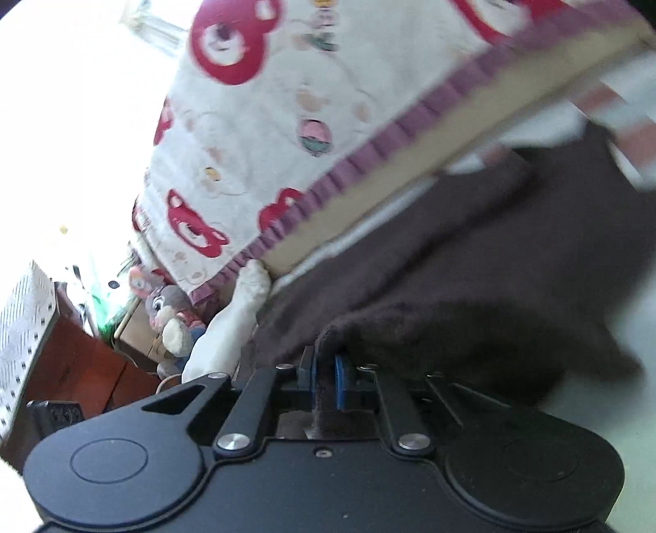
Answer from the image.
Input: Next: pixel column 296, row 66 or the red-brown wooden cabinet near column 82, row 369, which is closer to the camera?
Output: pixel column 296, row 66
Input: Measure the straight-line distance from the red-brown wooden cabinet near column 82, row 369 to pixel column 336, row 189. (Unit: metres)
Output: approx. 0.913 m
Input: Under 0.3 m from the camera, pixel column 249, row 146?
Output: no
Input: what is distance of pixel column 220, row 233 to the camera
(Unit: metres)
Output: approx. 0.793 m
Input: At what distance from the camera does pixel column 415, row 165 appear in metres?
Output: approx. 0.491 m
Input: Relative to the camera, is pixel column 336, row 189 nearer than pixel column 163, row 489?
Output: no
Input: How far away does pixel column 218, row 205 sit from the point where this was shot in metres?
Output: approx. 0.711 m
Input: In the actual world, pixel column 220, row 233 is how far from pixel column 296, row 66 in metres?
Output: approx. 0.505 m
